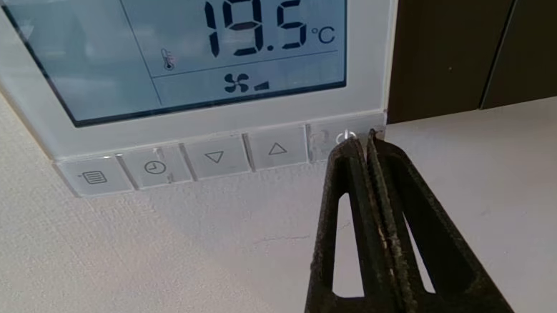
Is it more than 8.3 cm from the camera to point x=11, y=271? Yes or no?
yes
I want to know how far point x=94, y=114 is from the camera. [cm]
It's 10.5 cm away.
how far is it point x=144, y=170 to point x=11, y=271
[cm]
approx 10.2 cm
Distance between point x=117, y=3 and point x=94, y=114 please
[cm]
I'd say 2.8 cm.
